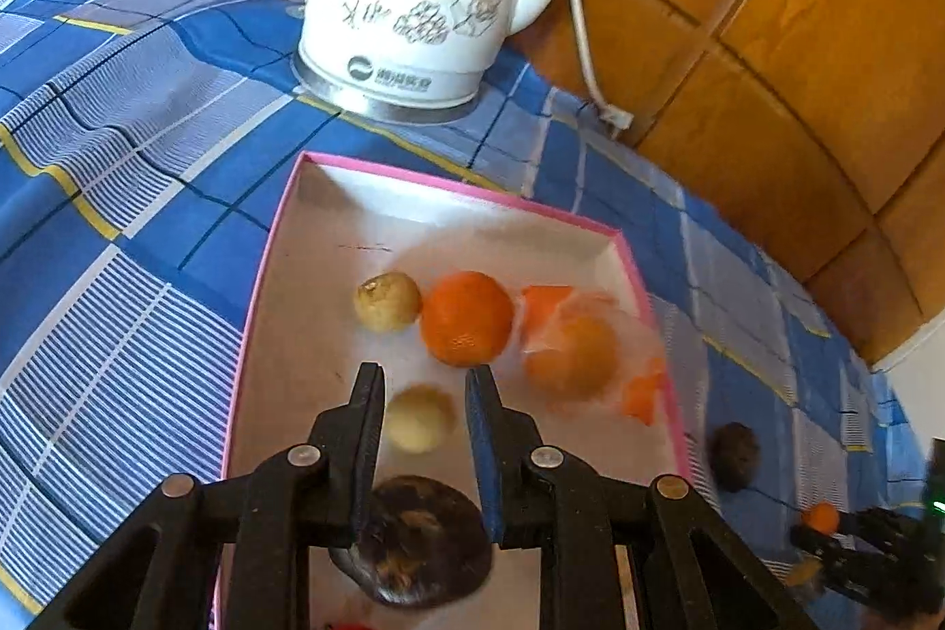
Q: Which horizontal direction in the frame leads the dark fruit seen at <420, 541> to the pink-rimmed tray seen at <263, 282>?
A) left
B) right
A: A) left
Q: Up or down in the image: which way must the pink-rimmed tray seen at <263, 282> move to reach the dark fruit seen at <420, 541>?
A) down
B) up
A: A) down
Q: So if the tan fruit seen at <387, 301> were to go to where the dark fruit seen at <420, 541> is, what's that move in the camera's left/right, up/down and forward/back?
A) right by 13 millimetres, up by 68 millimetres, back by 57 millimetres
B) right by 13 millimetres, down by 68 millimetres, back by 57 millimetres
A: B) right by 13 millimetres, down by 68 millimetres, back by 57 millimetres
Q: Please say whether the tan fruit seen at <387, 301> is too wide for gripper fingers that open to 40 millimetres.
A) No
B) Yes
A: A) No
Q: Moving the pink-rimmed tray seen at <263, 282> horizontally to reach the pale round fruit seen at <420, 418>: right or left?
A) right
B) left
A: A) right
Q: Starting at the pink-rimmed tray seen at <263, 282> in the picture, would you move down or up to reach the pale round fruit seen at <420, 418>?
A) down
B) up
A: A) down
